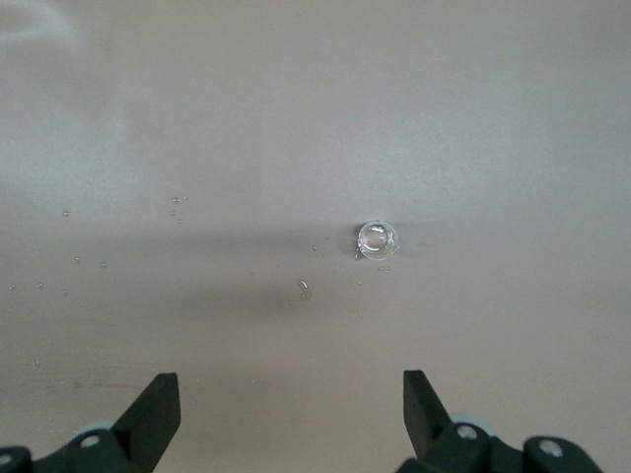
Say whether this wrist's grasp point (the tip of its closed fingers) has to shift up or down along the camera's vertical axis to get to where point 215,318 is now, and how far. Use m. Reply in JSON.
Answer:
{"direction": "down", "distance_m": 0.061}

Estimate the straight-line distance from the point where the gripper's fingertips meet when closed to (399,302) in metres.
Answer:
0.407

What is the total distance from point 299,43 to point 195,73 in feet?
0.495

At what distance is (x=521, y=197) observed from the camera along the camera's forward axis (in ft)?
1.714

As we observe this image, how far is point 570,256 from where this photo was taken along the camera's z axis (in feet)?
1.725

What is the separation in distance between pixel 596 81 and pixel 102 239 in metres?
0.728

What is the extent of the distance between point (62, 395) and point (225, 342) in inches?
11.17

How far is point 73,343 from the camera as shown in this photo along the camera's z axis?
0.589m

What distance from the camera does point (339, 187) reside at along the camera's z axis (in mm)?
537

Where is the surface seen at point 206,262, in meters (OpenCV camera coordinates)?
(-0.164, 0.036, 0.561)

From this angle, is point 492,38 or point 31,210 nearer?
point 492,38

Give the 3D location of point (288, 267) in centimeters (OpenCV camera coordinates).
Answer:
(-4.3, 4.3, 55.4)

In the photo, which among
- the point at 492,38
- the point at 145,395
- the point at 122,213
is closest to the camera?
the point at 145,395

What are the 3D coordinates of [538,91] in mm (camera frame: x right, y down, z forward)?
(296, -197, 507)

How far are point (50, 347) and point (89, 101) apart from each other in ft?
1.253

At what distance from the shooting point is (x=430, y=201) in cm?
53.1

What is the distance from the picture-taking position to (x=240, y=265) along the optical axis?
21.98 inches

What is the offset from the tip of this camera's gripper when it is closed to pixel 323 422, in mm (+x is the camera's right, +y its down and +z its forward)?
(20, 220, 412)

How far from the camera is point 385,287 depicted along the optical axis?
0.547 metres

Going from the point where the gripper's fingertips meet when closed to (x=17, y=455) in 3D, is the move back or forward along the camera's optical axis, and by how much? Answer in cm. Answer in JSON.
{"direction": "back", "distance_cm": 6.9}

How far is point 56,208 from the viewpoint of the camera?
568 millimetres

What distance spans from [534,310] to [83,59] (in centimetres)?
73.7

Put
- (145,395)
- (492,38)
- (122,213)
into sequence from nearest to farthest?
(145,395) < (492,38) < (122,213)

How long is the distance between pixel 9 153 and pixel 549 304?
2.683ft

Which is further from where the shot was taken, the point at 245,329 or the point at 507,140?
the point at 245,329

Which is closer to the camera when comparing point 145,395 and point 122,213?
point 145,395

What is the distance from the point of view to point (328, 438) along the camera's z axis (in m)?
0.578
